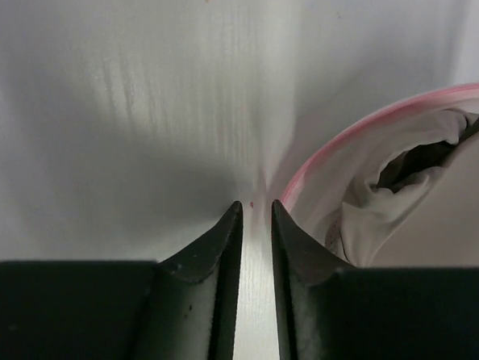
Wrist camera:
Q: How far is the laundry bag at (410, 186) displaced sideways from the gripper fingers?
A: Right: 7.4 cm
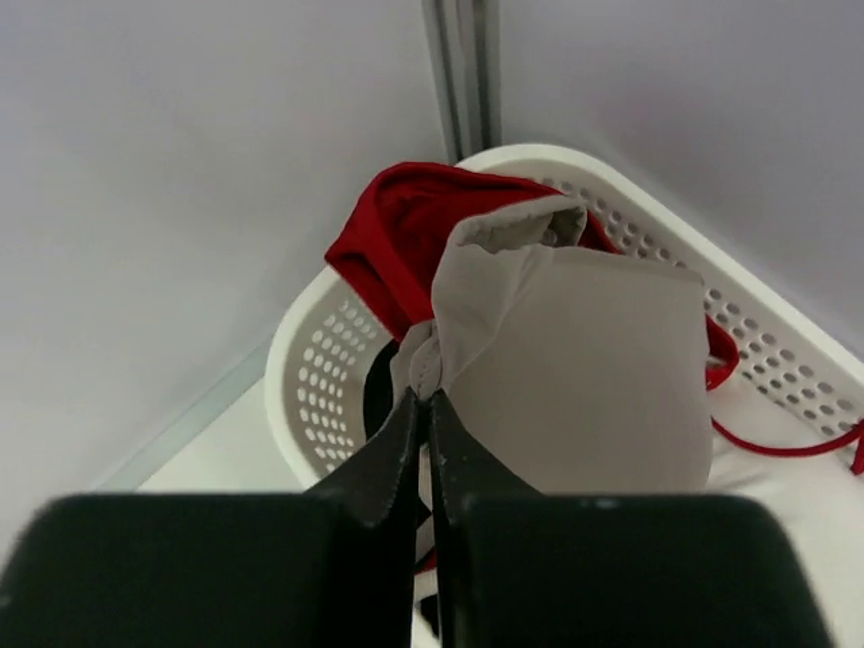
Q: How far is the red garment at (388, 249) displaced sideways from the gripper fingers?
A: Left: 1.6 cm
